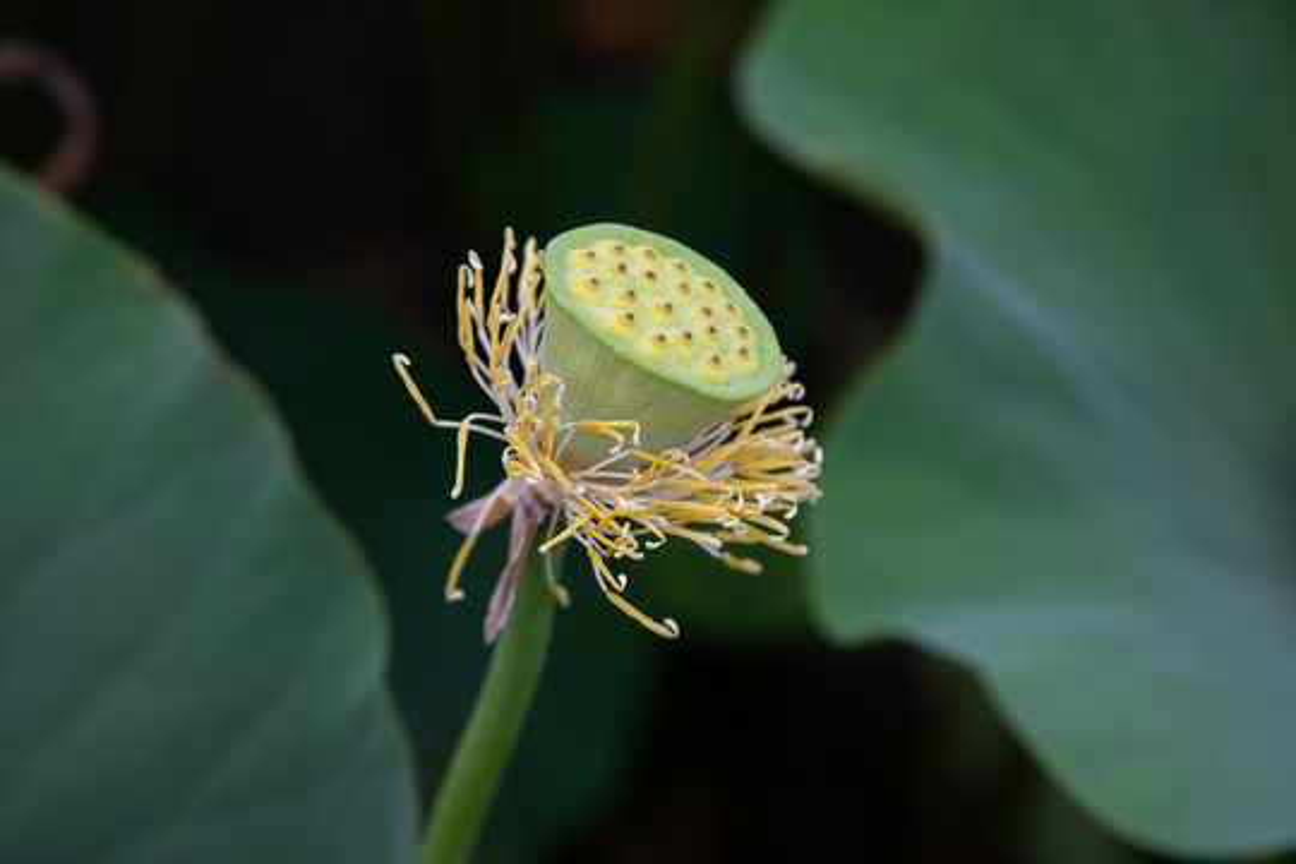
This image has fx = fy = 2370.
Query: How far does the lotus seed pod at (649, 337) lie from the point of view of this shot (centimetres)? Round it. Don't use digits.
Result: Thirty-five centimetres.
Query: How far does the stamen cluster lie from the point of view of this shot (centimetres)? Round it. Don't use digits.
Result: Thirty-seven centimetres.
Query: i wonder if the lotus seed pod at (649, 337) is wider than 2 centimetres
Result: Yep.
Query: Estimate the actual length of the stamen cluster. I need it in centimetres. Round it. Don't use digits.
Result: Seven centimetres.
